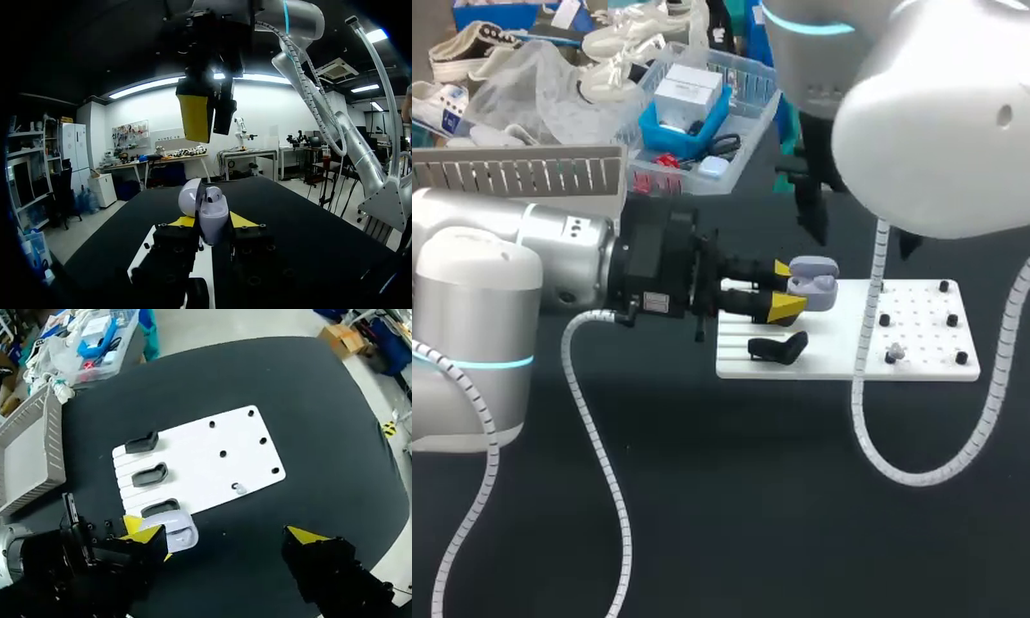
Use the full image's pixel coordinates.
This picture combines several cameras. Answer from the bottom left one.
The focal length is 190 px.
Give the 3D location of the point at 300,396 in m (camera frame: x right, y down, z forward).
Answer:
(0.219, -0.159, 0.381)

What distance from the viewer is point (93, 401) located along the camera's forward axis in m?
0.374

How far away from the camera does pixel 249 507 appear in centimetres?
32.4

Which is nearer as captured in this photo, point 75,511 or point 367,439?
point 75,511

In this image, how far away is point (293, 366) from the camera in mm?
404

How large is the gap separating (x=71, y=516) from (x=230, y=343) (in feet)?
1.614

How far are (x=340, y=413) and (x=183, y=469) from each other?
40.1 cm

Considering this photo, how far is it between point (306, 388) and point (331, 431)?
122 mm

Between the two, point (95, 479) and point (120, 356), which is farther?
point (120, 356)

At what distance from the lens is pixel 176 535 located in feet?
0.522

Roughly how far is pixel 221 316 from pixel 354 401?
1772mm

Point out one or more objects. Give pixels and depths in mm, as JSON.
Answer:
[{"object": "case", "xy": [178, 530], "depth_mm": 160}, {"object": "board", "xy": [204, 449], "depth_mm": 339}]

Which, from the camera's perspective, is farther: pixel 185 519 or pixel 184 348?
pixel 184 348

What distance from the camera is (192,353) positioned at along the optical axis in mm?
405

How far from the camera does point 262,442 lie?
13.33 inches

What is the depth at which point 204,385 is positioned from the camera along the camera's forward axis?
14.99 inches

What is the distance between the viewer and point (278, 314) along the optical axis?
1.551 metres

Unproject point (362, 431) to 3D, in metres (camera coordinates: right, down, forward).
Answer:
(0.408, -0.082, 0.365)
